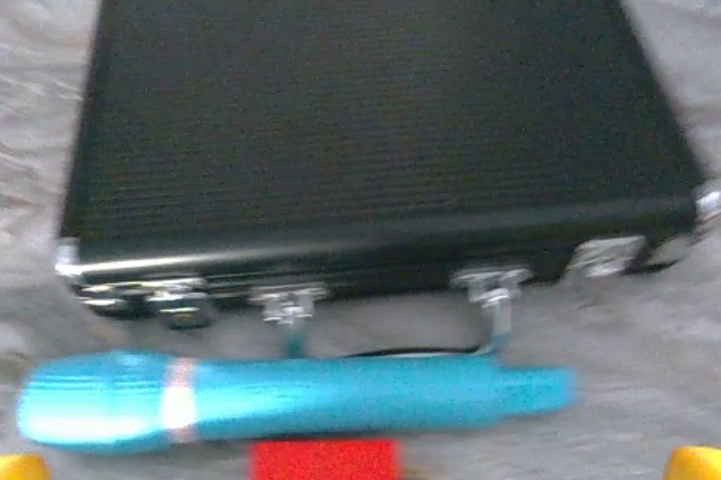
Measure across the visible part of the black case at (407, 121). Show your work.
True size ≈ 28.4 cm
Endpoints: (77, 146), (668, 103)
Size in the image = √((668 − 77)² + (146 − 103)²) = 593 px
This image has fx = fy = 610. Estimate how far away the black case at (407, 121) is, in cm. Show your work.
Distance from the camera = focal length × true size ÷ size in the image = 610 × 28.4 ÷ 593 = 29.2 cm
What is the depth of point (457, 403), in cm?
25.8
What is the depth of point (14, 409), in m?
0.291
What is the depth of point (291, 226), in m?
0.264
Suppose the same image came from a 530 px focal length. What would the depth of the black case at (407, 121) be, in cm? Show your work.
Distance from the camera = focal length × true size ÷ size in the image = 530 × 28.4 ÷ 593 = 25.4 cm
